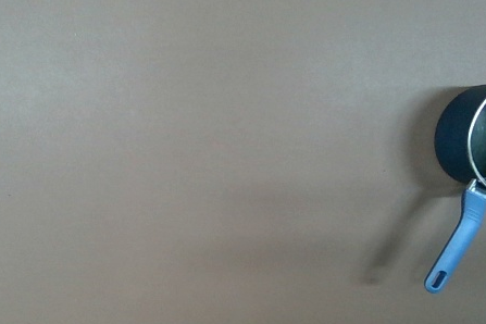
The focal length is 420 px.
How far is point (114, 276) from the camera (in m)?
0.684
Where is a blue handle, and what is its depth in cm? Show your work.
Position in the image: (474, 200)
Edges: (435, 293), (481, 187)
Apparent span = sqrt((481 - 435)^2 + (293 - 187)^2) = 116 px
Real span: about 17.1 cm
Distance = focal length * real span / apparent span = 420 * 17.1 / 116 = 61.9 cm
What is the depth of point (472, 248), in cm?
72.3
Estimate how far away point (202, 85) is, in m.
0.636
